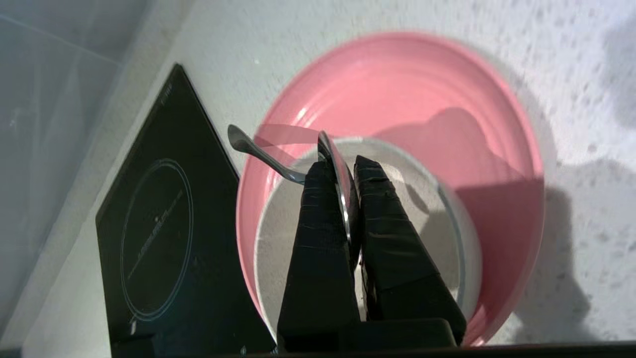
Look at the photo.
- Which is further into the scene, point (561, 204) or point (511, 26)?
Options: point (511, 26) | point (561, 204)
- point (511, 26)
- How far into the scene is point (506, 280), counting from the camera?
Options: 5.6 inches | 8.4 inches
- 5.6 inches
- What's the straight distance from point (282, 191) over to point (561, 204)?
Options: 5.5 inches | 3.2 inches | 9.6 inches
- 5.5 inches
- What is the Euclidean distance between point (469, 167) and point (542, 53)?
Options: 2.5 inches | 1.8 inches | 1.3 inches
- 2.5 inches
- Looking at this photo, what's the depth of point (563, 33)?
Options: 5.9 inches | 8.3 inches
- 5.9 inches
